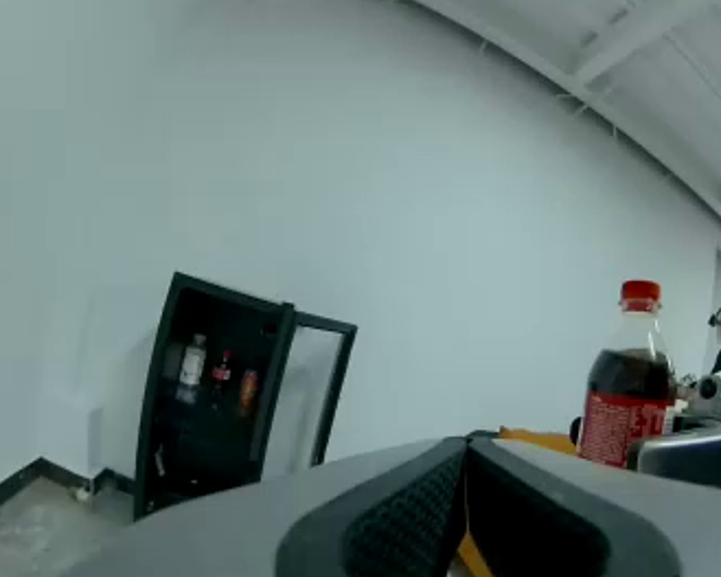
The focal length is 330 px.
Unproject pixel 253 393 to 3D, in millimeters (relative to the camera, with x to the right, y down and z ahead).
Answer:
(-388, 367, 1175)

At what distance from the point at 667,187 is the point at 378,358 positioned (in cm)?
236.8

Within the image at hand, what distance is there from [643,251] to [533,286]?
96.1 centimetres

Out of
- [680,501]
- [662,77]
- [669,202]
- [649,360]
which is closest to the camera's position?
[680,501]

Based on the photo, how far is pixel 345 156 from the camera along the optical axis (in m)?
1.430

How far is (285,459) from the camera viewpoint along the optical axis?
1.346m

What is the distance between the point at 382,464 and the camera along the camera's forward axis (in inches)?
3.58

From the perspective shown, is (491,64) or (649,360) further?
(491,64)

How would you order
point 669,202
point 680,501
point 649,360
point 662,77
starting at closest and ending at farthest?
point 680,501
point 649,360
point 662,77
point 669,202

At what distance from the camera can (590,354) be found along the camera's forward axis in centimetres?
153.2

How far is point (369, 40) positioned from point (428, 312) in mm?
1392

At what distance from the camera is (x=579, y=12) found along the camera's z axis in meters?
1.139

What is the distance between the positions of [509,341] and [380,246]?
0.772 m

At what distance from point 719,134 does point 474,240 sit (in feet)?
6.370

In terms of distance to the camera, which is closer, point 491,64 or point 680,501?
point 680,501

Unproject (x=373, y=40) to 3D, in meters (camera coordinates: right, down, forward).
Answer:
(0.003, -1.251, 1.468)

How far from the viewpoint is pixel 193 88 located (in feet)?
4.453

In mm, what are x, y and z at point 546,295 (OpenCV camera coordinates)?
(946, 37, 1512)

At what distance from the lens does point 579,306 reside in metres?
1.535

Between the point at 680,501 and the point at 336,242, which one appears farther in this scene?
the point at 336,242

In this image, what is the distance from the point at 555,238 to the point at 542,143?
21.70 inches

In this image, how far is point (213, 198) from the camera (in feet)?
4.460

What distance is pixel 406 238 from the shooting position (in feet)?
4.741
